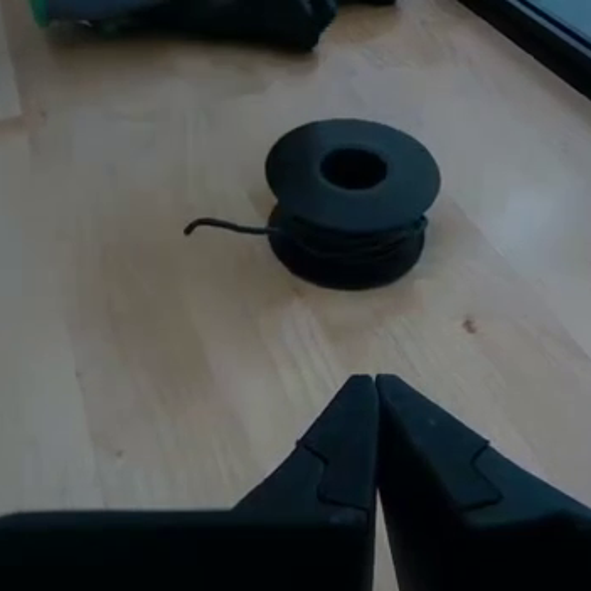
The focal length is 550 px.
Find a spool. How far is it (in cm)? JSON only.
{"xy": [352, 192], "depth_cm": 20.9}
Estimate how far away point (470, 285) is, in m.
0.219
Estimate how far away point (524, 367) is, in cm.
19.5
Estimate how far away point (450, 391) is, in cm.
18.8
